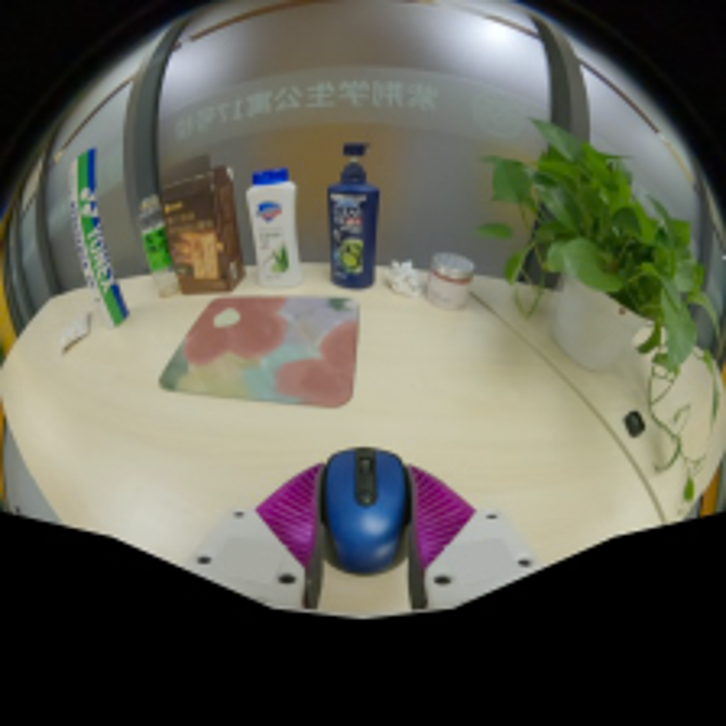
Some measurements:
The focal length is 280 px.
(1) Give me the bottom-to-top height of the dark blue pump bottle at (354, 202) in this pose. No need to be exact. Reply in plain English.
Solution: It stands 212 millimetres high.
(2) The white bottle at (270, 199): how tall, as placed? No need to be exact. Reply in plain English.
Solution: I'd say 191 millimetres.
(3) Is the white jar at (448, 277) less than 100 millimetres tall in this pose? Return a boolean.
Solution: true
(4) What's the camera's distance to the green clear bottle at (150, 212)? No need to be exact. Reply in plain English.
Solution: Roughly 341 millimetres from the viewpoint.
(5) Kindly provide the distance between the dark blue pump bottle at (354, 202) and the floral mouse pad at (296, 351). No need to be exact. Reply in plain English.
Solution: About 223 millimetres apart.
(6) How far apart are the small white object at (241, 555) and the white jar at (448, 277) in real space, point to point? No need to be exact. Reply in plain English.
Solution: Estimated: 410 millimetres.
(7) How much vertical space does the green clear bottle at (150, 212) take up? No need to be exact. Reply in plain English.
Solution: It stands 196 millimetres high.
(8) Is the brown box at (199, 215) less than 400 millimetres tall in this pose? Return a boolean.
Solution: true
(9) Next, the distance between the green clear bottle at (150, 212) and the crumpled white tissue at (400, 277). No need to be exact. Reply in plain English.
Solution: Straight line: 475 millimetres.
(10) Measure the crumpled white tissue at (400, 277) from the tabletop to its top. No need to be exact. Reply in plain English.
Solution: I'd say 37 millimetres.
